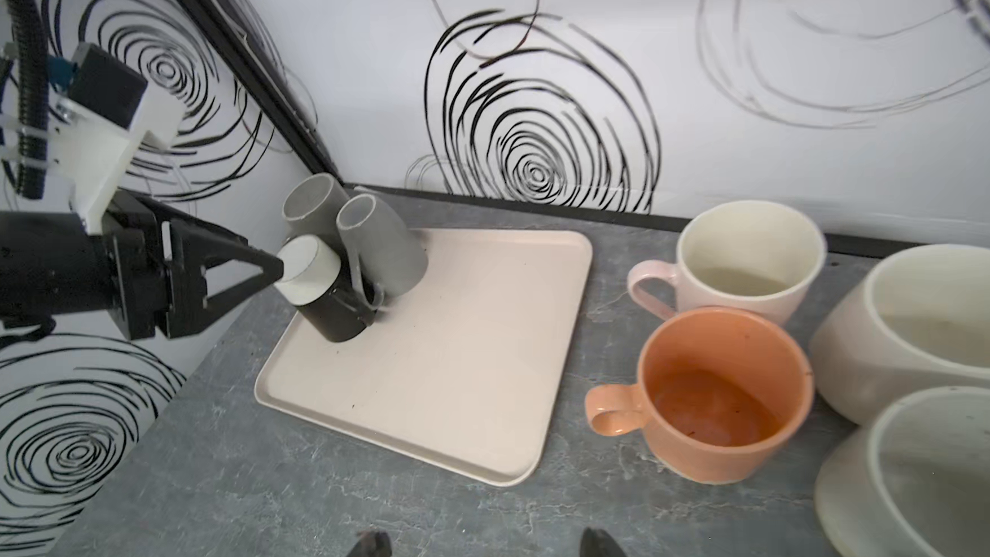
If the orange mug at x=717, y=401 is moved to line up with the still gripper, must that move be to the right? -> nope
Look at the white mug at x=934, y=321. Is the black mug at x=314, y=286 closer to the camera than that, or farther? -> farther
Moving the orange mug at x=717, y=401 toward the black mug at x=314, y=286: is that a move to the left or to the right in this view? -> left
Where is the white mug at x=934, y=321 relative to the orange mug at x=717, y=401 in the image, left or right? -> right
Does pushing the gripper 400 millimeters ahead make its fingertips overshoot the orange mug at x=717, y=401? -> yep
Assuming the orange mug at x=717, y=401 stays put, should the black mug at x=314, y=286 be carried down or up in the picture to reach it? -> down
